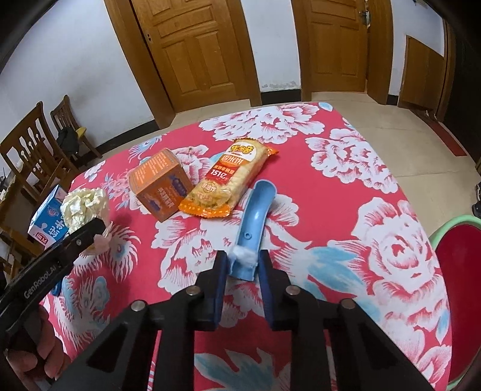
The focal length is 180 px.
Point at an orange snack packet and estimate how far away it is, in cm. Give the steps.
Pixel: (228, 180)
Edge pixels: (211, 166), (244, 193)
Span in pixels = √((244 − 211)² + (193 − 166)²) = 43 px
Physical span ≈ 4.0 cm
Distance = focal length × physical span ÷ span in pixels = 180 × 4.0 ÷ 43 = 16.7 cm
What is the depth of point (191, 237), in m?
0.154
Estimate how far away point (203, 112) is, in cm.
153.3
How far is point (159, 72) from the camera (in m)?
1.267
